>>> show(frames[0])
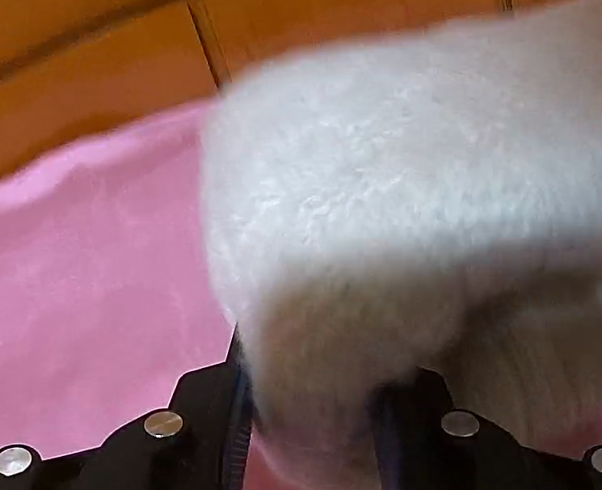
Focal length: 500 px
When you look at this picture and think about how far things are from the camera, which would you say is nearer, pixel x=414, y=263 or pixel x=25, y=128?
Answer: Pixel x=414, y=263.
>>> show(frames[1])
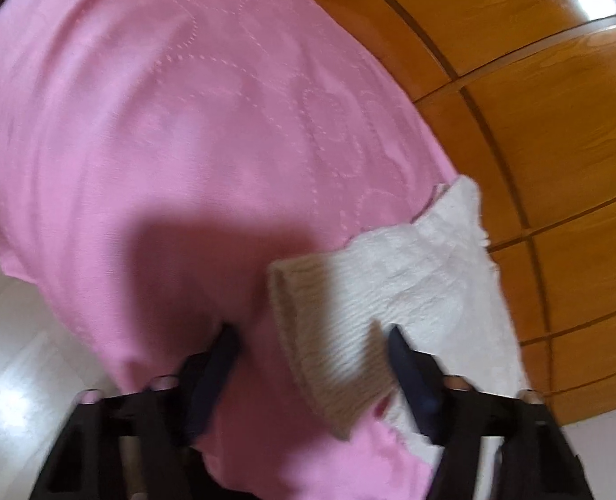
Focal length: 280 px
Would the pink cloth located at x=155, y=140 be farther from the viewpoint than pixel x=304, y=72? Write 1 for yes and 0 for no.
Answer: 0
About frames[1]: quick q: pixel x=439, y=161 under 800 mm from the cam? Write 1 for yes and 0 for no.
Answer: 1
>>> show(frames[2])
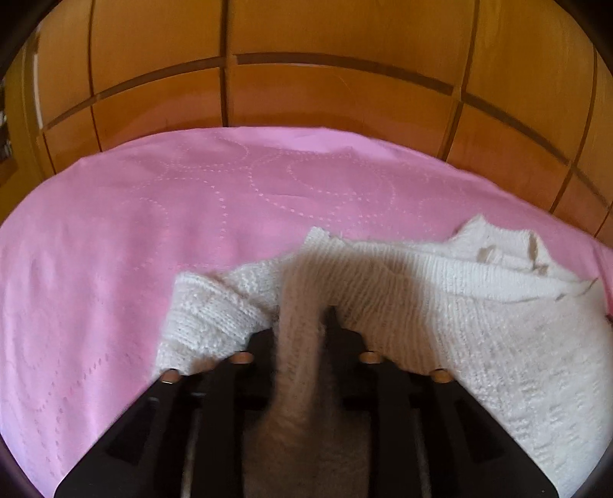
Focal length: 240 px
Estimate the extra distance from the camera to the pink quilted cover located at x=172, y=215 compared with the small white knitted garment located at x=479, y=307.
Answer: About 47 mm.
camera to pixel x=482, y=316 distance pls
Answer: About 114 mm.
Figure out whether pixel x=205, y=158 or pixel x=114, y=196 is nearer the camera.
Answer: Pixel x=114, y=196.
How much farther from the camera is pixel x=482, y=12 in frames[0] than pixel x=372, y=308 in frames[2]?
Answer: 386 mm.
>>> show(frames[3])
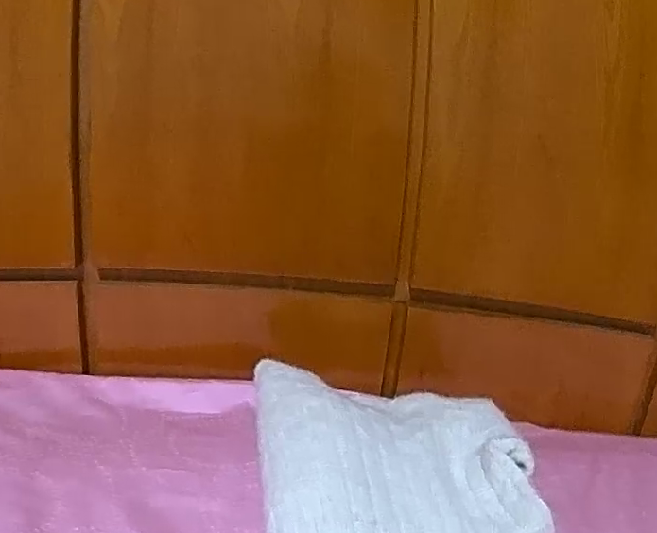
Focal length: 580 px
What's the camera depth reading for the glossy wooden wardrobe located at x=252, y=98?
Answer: About 585 mm.
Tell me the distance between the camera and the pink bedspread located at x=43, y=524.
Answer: About 373 mm.
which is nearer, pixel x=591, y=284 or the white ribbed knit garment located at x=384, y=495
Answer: The white ribbed knit garment located at x=384, y=495.
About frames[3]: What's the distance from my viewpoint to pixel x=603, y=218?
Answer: About 627 mm.
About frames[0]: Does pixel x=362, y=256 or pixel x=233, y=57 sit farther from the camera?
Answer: Pixel x=233, y=57.
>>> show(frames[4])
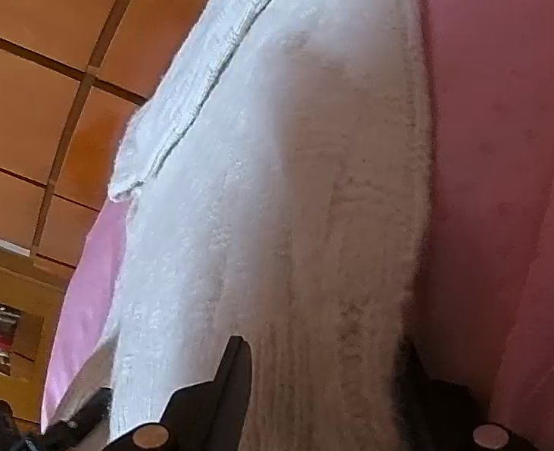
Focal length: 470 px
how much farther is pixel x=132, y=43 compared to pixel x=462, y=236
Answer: About 509 mm.
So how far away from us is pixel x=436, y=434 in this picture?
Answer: About 83 mm.
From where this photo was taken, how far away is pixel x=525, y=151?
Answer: About 102 mm.
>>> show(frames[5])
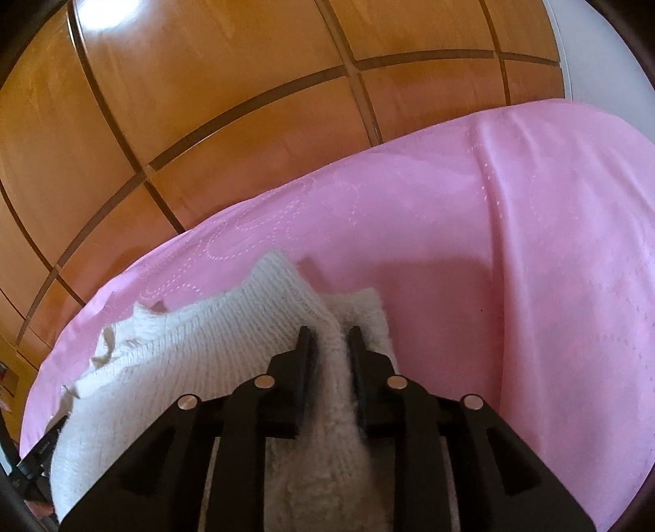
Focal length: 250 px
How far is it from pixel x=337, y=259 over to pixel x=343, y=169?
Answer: About 157 mm.
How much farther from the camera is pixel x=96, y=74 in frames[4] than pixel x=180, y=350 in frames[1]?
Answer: 582 mm.
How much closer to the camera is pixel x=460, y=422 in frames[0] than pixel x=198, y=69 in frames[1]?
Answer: 47 mm.
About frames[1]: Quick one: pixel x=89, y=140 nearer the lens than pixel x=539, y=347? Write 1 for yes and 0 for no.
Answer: 1
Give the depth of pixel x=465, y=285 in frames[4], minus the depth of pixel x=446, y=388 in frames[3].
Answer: -558 mm.
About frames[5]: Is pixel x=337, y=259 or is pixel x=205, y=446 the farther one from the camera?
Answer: Pixel x=337, y=259.
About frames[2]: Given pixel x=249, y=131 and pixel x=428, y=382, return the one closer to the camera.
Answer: Pixel x=428, y=382.
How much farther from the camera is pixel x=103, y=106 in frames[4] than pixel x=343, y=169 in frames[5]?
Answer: 444 mm.
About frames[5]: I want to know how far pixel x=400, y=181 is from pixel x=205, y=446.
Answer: About 256 mm.
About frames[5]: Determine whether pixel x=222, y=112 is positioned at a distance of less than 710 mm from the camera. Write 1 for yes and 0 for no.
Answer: 1
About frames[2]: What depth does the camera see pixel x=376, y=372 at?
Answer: About 71 mm.
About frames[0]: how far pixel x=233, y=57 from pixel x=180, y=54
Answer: About 55 mm.
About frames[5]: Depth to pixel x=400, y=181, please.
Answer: About 235 mm.
